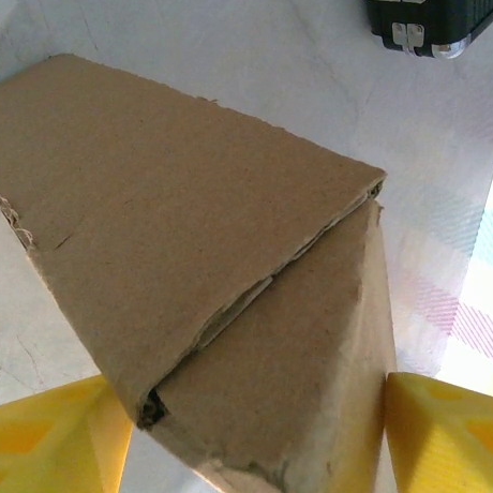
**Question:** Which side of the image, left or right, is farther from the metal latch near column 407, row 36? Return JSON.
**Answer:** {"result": "left"}

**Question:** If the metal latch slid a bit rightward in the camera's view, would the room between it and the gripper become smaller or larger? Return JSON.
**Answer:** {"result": "larger"}

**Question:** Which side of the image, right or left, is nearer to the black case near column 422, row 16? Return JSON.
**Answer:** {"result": "right"}

